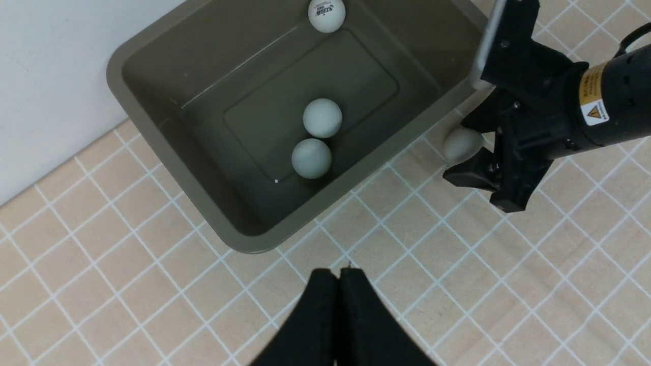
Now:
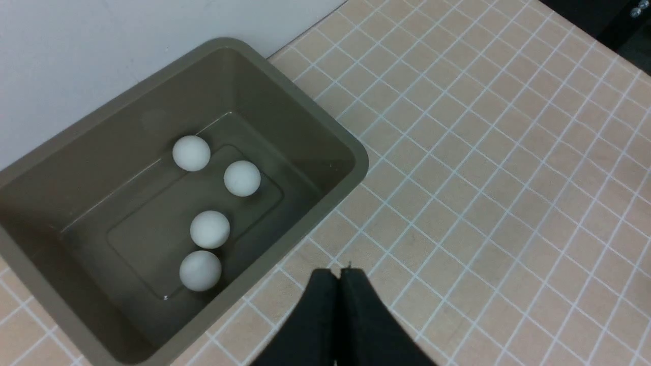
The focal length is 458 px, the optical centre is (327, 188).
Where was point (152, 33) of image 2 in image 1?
out of view
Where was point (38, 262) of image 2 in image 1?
[165, 132]
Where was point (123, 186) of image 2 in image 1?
[239, 68]
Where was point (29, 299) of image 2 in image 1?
[156, 166]
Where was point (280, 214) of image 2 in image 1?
[394, 109]
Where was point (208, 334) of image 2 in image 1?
[316, 220]
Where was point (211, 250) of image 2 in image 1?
[323, 139]
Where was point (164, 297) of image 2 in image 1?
[275, 180]
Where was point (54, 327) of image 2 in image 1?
[177, 195]
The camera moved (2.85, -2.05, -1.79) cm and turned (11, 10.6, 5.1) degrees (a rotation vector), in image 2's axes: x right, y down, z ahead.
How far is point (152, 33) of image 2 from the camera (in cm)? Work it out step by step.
Match in image 1: out of view, so can't triangulate
Depth by eye ≈ 40.4 cm
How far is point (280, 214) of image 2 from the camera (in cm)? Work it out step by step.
Match in image 1: (394, 109)
Lens distortion: small
Corrected for the turn = (394, 109) rotated by (-11, -10.6, -5.1) degrees = (305, 196)
Shift in x = 305 − 280 = 25 px
Pixels from centre = 305 − 327 = -22 px
Depth = (focal length × move right − pixels from centre × move ahead) / shift = (458 × 2.85 − (-22) × (-1.79)) / 25 = (1305.3 − 39.38) / 25 = 1265.92 / 25 = 50.6 cm
